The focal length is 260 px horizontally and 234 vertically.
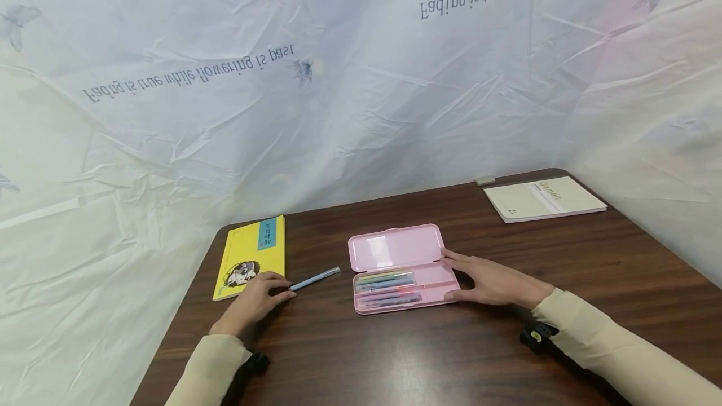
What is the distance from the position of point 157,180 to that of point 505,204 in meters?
0.818

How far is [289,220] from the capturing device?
0.762 m

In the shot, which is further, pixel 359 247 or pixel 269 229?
pixel 269 229

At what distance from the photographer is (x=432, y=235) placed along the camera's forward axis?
1.815ft

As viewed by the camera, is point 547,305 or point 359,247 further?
point 359,247

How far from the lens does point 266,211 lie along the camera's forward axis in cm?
76.4

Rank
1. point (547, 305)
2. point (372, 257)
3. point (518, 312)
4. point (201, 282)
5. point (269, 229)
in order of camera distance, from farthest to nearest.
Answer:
point (269, 229), point (201, 282), point (372, 257), point (518, 312), point (547, 305)

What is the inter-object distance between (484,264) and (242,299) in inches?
17.30

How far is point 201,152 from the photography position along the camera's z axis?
0.575m

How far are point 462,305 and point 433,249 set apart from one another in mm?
125

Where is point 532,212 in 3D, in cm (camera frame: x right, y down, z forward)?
(38.8, 3.0, 58.7)

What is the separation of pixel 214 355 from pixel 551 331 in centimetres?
48.8

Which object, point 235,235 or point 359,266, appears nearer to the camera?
point 359,266

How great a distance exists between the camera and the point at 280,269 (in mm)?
603

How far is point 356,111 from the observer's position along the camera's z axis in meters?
0.554

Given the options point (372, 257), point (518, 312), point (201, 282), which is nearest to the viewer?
point (518, 312)

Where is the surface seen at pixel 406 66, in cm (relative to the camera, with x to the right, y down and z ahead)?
(8.6, -27.4, 47.9)

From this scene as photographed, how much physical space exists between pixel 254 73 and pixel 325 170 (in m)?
0.281

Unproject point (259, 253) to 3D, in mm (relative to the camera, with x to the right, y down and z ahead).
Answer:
(-254, 148, 662)

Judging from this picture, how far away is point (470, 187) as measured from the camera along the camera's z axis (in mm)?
717

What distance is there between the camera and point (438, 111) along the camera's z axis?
0.560 m

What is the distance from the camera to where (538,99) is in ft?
1.838

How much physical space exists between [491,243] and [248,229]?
631 millimetres
